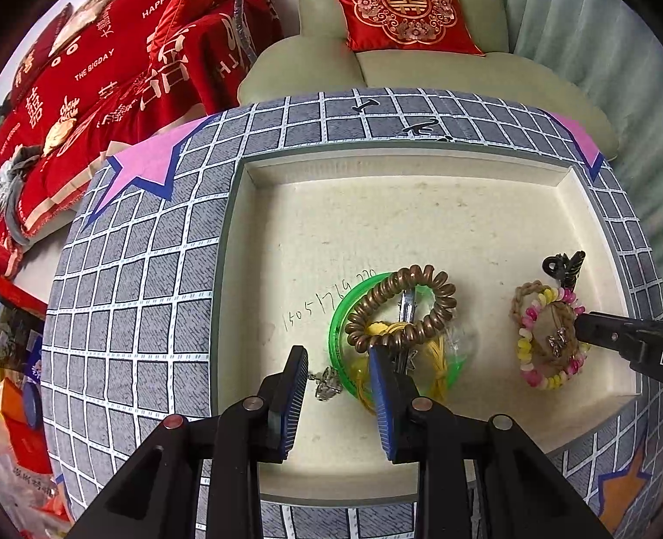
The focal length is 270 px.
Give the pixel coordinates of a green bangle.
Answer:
[341, 318]

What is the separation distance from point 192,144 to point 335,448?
1.019ft

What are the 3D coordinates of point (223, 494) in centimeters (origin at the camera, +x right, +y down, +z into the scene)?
(-2.3, 4.5, 3.7)

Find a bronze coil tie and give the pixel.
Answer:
[401, 309]

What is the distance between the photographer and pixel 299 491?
3.80 inches

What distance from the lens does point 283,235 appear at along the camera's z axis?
17.7 cm

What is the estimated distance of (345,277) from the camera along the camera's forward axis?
0.530ft

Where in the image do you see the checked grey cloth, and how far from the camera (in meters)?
[132,292], 0.176 meters

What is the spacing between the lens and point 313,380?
0.457 ft

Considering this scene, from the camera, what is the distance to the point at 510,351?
0.133m

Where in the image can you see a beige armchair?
(423, 70)

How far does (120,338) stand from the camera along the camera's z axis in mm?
161

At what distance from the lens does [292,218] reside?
183 mm

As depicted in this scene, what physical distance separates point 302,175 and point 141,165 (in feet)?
0.732

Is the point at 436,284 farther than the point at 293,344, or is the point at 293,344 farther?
the point at 293,344

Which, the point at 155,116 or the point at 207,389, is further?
the point at 155,116

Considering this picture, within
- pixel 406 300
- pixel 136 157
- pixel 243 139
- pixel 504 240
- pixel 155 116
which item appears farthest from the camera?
pixel 155 116

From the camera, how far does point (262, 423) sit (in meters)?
0.066

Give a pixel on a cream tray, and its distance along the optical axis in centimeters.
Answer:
(423, 196), 18.2 centimeters

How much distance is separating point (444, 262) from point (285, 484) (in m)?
0.161

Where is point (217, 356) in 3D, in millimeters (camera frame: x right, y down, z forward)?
(-58, 43, 121)

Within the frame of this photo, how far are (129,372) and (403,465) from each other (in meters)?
0.200
